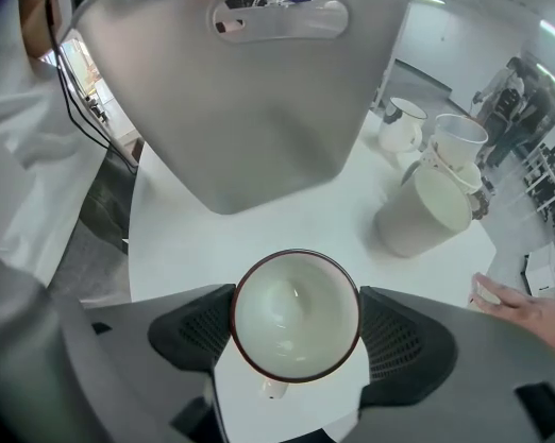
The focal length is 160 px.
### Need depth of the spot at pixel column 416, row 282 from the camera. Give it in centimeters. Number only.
16.8

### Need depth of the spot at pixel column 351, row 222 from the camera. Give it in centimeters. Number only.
21.6

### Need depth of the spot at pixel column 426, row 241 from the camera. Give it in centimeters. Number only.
13.1

